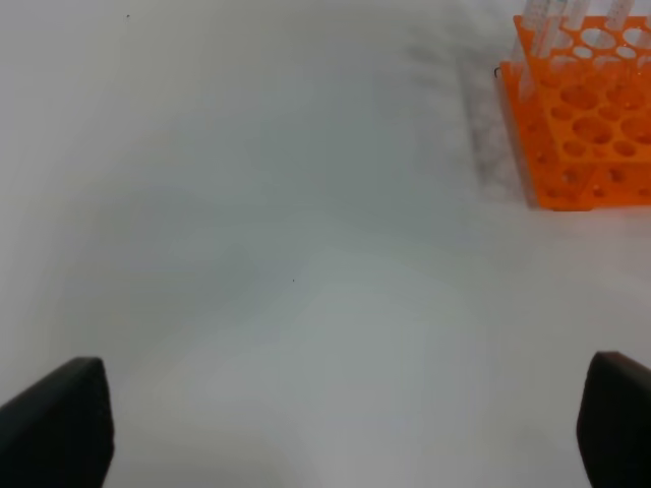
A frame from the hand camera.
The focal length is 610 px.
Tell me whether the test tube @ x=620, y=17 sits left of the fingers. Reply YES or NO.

NO

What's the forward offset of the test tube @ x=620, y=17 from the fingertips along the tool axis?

about 13.8 inches

